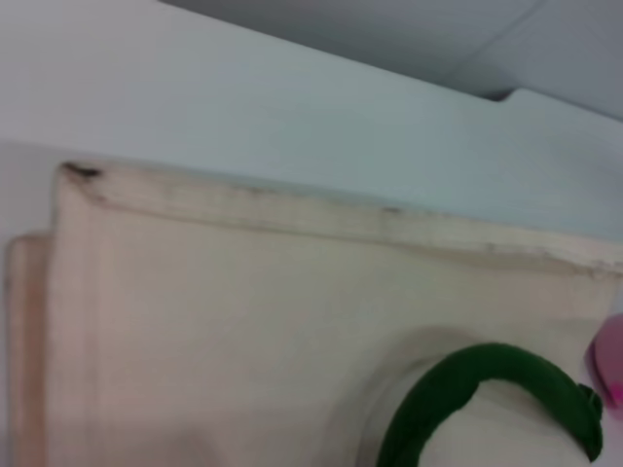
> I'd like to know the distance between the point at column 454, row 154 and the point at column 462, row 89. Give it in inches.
Roughly 3.7in.
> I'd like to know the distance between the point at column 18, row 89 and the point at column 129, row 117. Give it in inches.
Roughly 1.7in.
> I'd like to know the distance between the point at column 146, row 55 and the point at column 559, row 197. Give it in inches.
Roughly 12.6in.
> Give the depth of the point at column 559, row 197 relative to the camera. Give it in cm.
Approximately 44.6cm.
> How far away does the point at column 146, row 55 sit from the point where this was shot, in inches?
Somewhere near 10.6in.
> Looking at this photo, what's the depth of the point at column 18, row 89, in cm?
I'd say 22.3cm.
